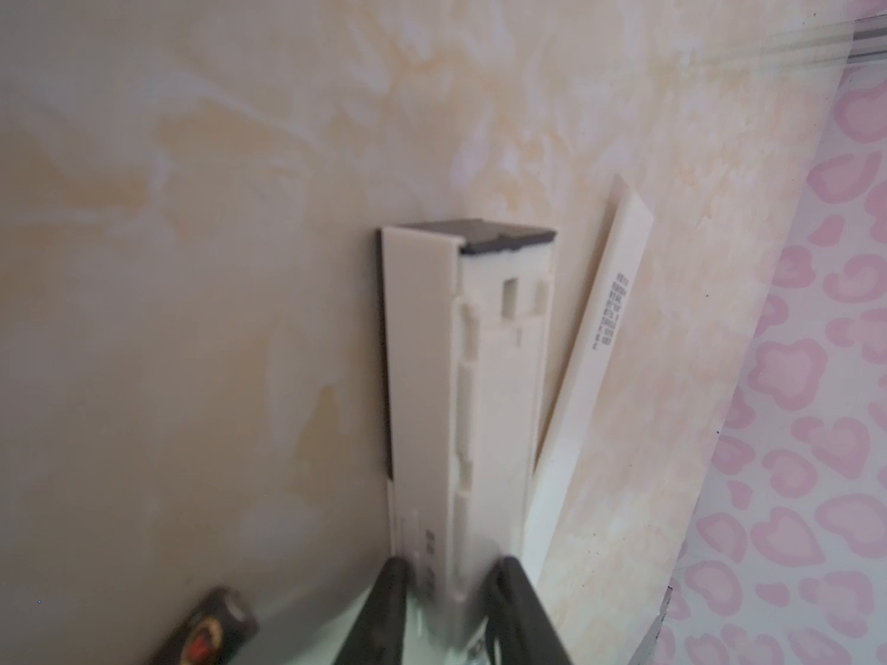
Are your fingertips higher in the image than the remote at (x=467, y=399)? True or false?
false

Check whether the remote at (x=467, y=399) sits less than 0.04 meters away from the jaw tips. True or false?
false

